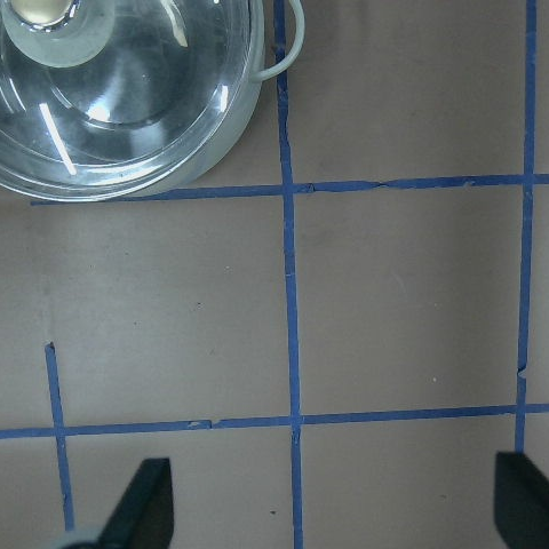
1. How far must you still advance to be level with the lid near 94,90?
I'd say 297 millimetres.
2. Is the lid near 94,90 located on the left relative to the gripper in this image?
Yes.
